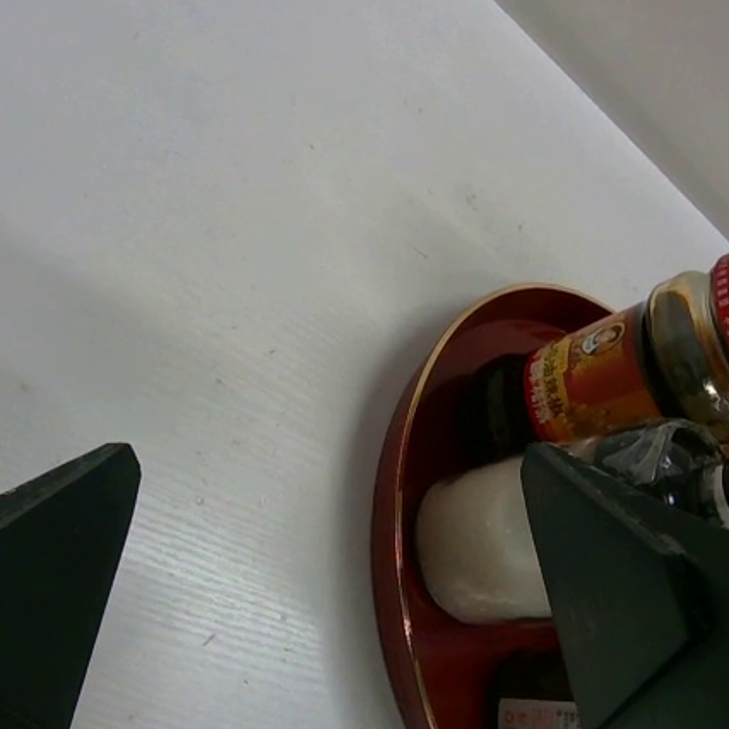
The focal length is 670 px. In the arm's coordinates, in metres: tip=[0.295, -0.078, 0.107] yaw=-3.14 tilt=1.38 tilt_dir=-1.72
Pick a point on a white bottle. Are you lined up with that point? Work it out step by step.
White bottle: at (473, 536)
Spot straight below the gripper: (158, 536)
Error right in the picture ≈ 0.108 m
Error up in the picture ≈ 0.008 m
Picture right, in the arm's axes = (cos(yaw), sin(yaw)) = (cos(-3.14), sin(-3.14)) = (-1.000, -0.002)
Picture up, in the arm's axes = (-sin(yaw), cos(yaw)) = (0.002, -1.000)
Move = error right × picture right + error up × picture up = 0.108 × (-1.000, -0.002) + 0.008 × (0.002, -1.000) = (-0.108, -0.008) m
New position = tip + move = (0.295, -0.078) + (-0.108, -0.008) = (0.187, -0.086) m
Length of the move = √((-0.108)² + (-0.008)²) = 0.108 m
Lined up (within 0.02 m)? 0.108 ≥ 0.02, so no
